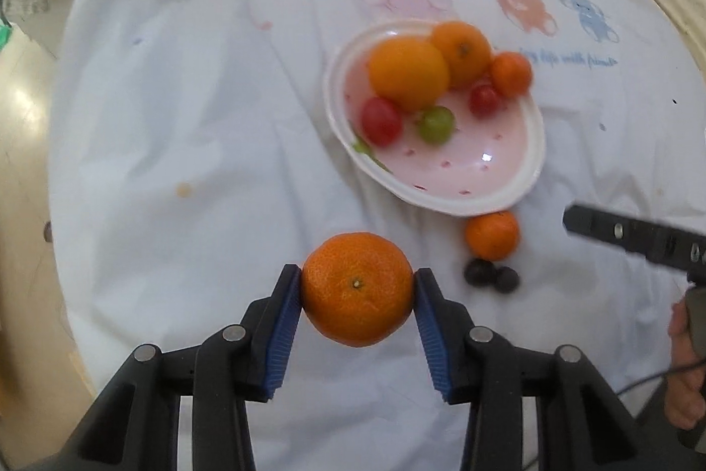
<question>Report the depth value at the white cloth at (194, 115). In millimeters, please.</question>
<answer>203 millimeters</answer>
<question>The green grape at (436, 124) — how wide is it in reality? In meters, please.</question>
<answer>0.029 meters</answer>
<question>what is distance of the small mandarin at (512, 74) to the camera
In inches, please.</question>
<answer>9.1 inches</answer>
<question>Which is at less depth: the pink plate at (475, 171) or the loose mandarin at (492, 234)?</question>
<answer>The loose mandarin</answer>
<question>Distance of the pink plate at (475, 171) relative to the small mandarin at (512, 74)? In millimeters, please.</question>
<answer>94 millimeters</answer>
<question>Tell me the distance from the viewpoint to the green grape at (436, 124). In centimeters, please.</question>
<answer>23.0 centimeters</answer>
